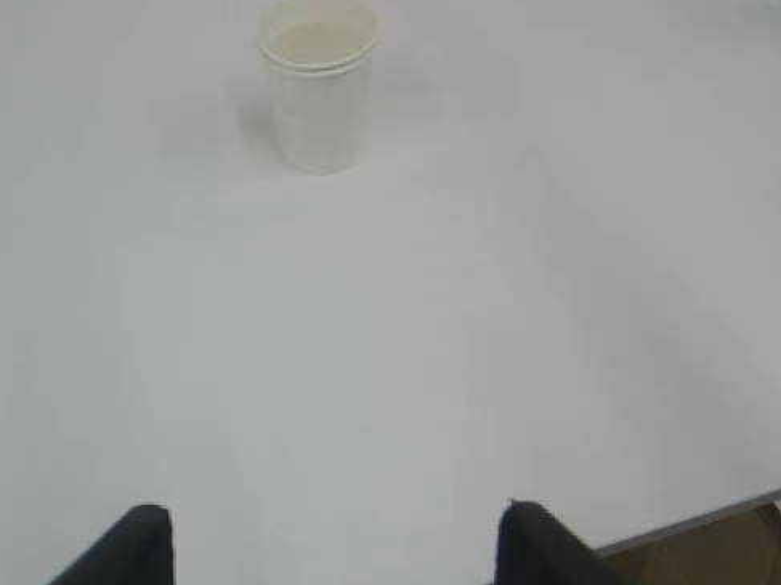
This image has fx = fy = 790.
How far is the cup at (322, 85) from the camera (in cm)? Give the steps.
Physical size ~ 5.6 cm
Endpoints: (270, 85), (369, 85)
Apparent size = 369 - 270 = 99 px
Distance from the camera = focal length * physical size / apparent size = 790 * 5.6 / 99 = 44.7 cm
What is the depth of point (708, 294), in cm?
42.5
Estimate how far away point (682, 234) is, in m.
0.449
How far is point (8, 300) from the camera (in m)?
0.433
